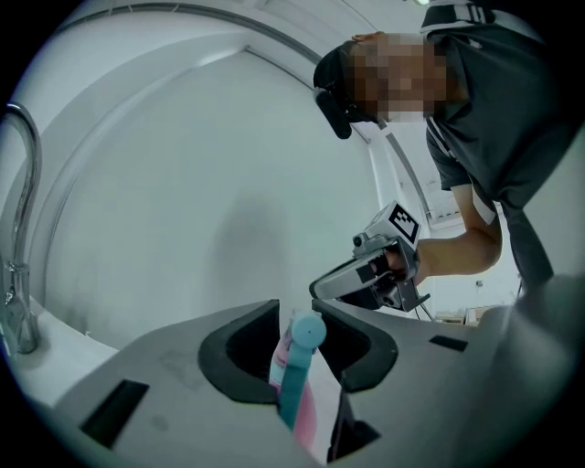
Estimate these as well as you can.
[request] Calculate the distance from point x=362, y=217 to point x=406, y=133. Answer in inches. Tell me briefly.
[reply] Approximately 59.7 inches.
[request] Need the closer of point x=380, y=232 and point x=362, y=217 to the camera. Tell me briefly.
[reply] Looks like point x=380, y=232.
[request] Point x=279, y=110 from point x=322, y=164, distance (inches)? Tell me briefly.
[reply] Best guess: 15.0 inches.
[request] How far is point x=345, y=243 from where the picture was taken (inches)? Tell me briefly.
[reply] I'd estimate 26.1 inches.
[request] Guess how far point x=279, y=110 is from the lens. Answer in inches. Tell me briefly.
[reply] Roughly 23.3 inches from the viewpoint.
